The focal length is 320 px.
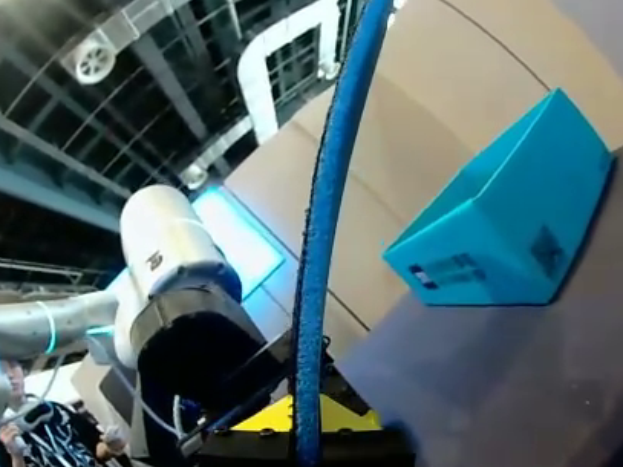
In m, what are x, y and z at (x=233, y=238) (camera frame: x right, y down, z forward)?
(-0.453, 0.021, 1.844)

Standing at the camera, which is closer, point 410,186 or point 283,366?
point 283,366

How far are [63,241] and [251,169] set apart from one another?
5204 mm

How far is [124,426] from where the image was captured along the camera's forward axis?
1973 millimetres

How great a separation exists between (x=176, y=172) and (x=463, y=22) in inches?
224.20

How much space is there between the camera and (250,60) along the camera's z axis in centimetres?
451.0

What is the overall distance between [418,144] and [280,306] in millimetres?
1432

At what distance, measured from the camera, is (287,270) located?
191.3 cm

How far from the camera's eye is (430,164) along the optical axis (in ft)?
6.864

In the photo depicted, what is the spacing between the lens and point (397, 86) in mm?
2196

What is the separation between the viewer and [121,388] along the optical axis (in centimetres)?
198.7

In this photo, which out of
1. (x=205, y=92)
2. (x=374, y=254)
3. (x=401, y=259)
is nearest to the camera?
(x=401, y=259)

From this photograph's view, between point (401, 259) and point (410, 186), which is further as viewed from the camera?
point (410, 186)

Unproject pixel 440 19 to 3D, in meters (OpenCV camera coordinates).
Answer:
(0.828, -1.446, 1.660)

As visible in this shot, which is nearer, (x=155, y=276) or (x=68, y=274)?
(x=155, y=276)

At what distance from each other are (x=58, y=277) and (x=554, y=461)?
7.521m

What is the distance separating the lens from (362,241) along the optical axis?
2.018m

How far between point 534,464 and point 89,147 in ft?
19.083

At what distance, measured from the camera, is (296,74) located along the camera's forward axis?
19.867ft

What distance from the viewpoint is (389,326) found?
71.6 centimetres

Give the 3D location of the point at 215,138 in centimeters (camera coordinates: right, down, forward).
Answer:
(-182.5, -186.3, 583.7)

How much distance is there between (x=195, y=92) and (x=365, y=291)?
15.464 ft

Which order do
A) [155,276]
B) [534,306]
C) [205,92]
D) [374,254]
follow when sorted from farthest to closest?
1. [205,92]
2. [374,254]
3. [534,306]
4. [155,276]
